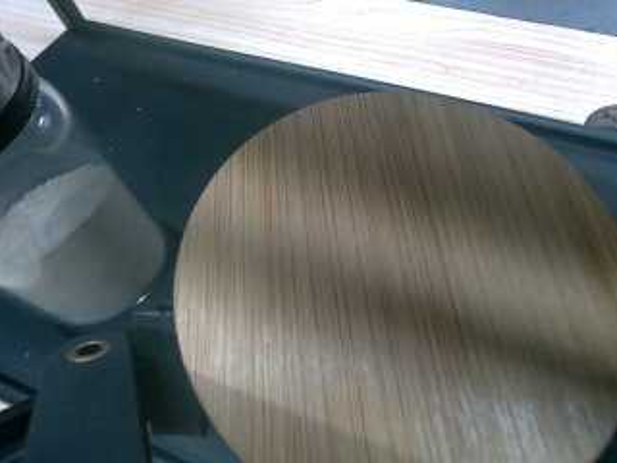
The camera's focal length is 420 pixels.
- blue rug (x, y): no blue rug in this image
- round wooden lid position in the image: (x=409, y=280)
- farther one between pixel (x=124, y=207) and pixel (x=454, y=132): pixel (x=124, y=207)
